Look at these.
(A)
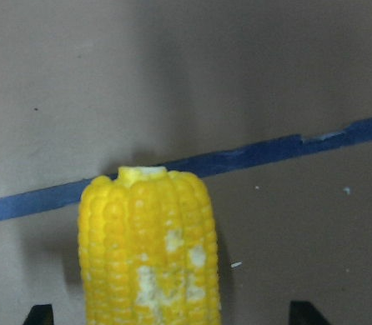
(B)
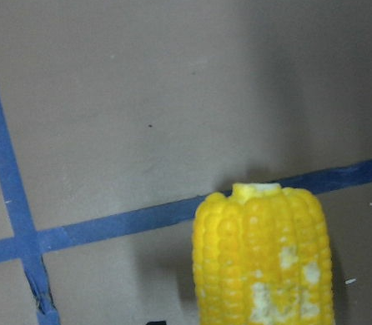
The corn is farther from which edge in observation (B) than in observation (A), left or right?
left
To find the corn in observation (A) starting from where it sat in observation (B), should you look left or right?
left
